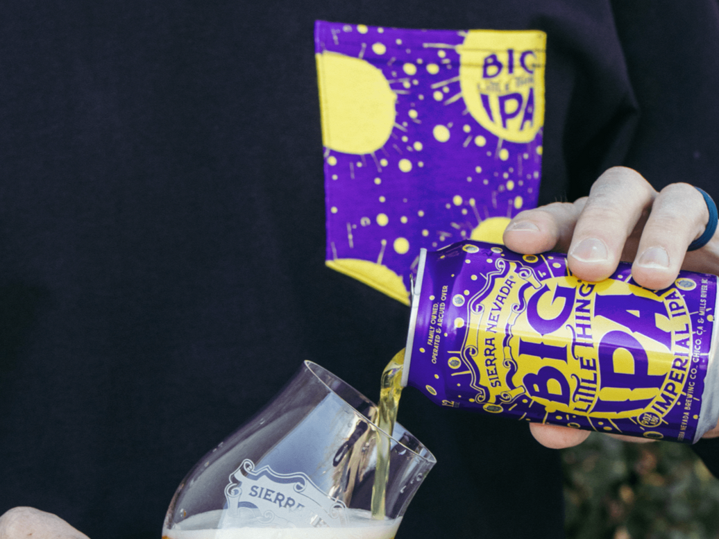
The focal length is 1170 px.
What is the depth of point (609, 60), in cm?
55.9
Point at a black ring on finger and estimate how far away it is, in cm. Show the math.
Location: (708, 225)
Endpoints: (700, 248), (711, 197)
Apparent size = sqrt((711 - 700)^2 + (248 - 197)^2) = 52 px
Physical size: about 2.2 cm
Depth = focal length * physical size / apparent size = 1170 * 2.2 / 52 = 49.5 cm
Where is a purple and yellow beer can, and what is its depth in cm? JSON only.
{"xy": [567, 343], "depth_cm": 46.0}
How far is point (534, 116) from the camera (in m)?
0.558
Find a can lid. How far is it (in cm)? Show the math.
Location: (413, 312)
Endpoints: (404, 386), (422, 249)
Apparent size = sqrt((422 - 404)^2 + (386 - 249)^2) = 138 px
Physical size: about 5.5 cm
Depth = focal length * physical size / apparent size = 1170 * 5.5 / 138 = 46.6 cm
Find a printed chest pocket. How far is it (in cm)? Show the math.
Location: (425, 141)
Endpoints: (358, 278), (480, 30)
Apparent size = sqrt((480 - 358)^2 + (278 - 30)^2) = 276 px
Physical size: about 12.8 cm
Depth = focal length * physical size / apparent size = 1170 * 12.8 / 276 = 54.3 cm
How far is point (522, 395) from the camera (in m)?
0.467
